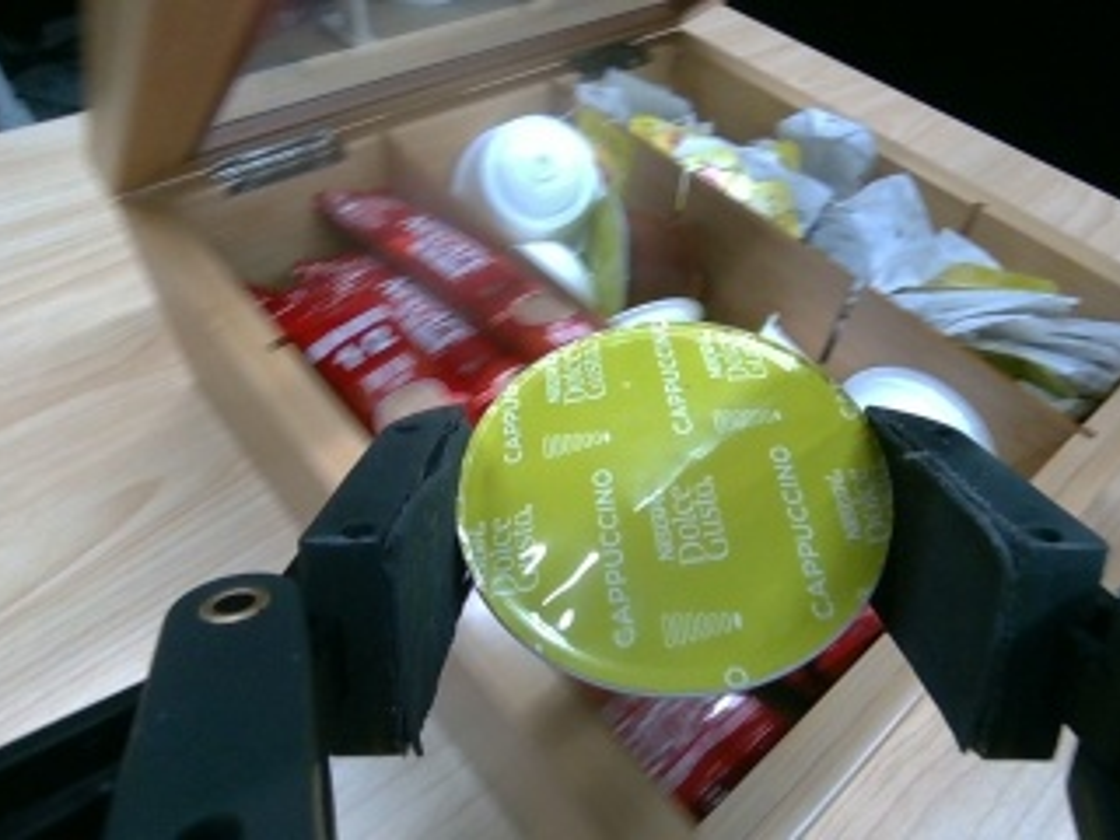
Which would be the incorrect pick if the instruction was 'take the one on the left in this view', the round yellow-lidded coffee capsule seen at x=677, y=491 or the lid seen at x=215, y=71? Answer: the round yellow-lidded coffee capsule
If an ultrasonic sensor beside the lens pinged both, which echo would return first: the lid seen at x=215, y=71 or the round yellow-lidded coffee capsule seen at x=677, y=491? Answer: the round yellow-lidded coffee capsule
To make the round yellow-lidded coffee capsule seen at x=677, y=491 bump the lid seen at x=215, y=71 by a sideways shove, should the shove go leftward or rightward, as the camera sees it? Answer: leftward
If rows were numbered upward starting from the bottom edge, which of the lid seen at x=215, y=71 or the round yellow-lidded coffee capsule seen at x=677, y=491 would be in a lower-numbered row? Answer: the round yellow-lidded coffee capsule
